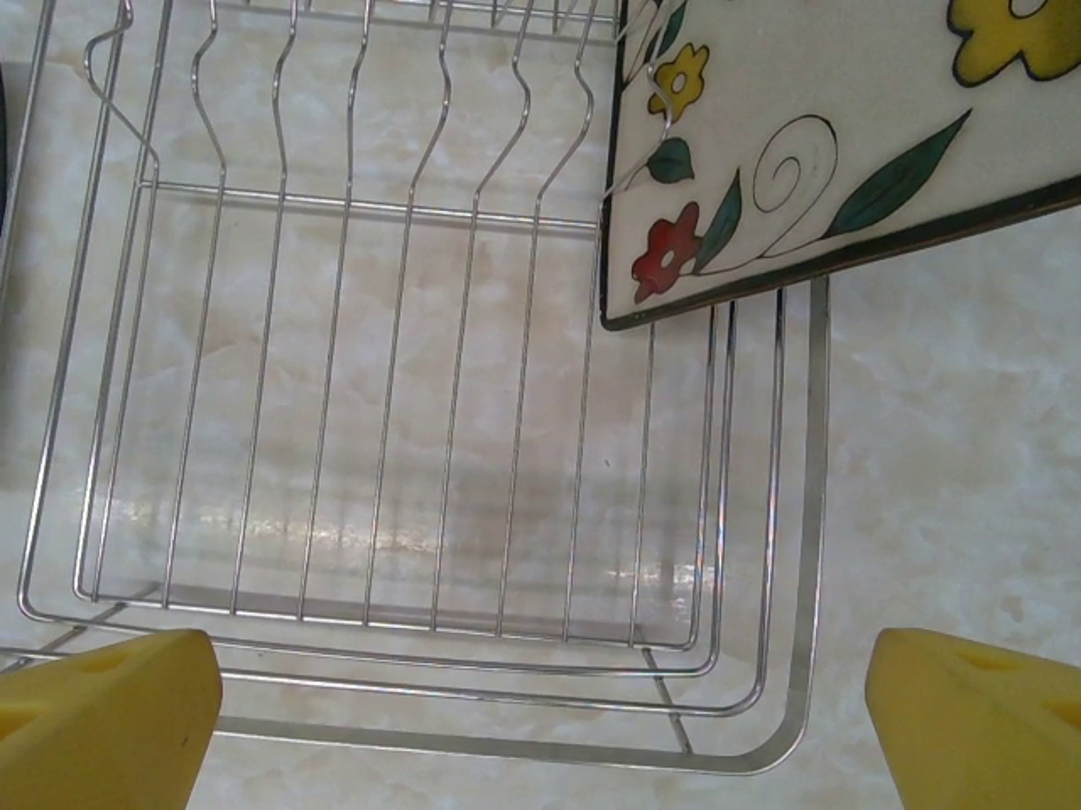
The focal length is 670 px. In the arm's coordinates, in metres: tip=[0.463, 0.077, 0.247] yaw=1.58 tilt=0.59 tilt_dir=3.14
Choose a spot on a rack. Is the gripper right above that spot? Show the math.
Rack: at (423, 422)
Going straight down, the gripper lands at: (535, 552)
Offset right in the picture ~ -0.056 m
Offset up in the picture ~ 0.064 m
Picture right, in the arm's axes = (cos(yaw), sin(yaw)) = (cos(1.58), sin(1.58)) = (-0.009, 1.000)
Picture up, in the arm's axes = (-sin(yaw), cos(yaw)) = (-1.000, -0.009)
Move = offset right * picture right + offset up * picture up = -0.056 * (-0.009, 1.000) + 0.064 * (-1.000, -0.009) = (-0.063, -0.057) m
Goal = tip + move = (0.463, 0.077) + (-0.063, -0.057) = (0.400, 0.020) m
Length of the move = sqrt((-0.063)**2 + (-0.057)**2) = 0.085 m
Lined up (within 0.02 m)? 0.085 >= 0.02, so no
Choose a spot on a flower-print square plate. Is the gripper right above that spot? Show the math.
Flower-print square plate: at (811, 135)
Going straight down, the gripper lands at: (535, 552)
Offset right in the picture ~ 0.090 m
Offset up in the picture ~ 0.143 m
Picture right, in the arm's axes = (cos(yaw), sin(yaw)) = (cos(1.58), sin(1.58)) = (-0.009, 1.000)
Picture up, in the arm's axes = (-sin(yaw), cos(yaw)) = (-1.000, -0.009)
Move = offset right * picture right + offset up * picture up = 0.090 * (-0.009, 1.000) + 0.143 * (-1.000, -0.009) = (-0.144, 0.089) m
Goal = tip + move = (0.463, 0.077) + (-0.144, 0.089) = (0.319, 0.166) m
Length of the move = sqrt((-0.144)**2 + 0.089**2) = 0.169 m
Lined up (within 0.02 m)? 0.169 >= 0.02, so no
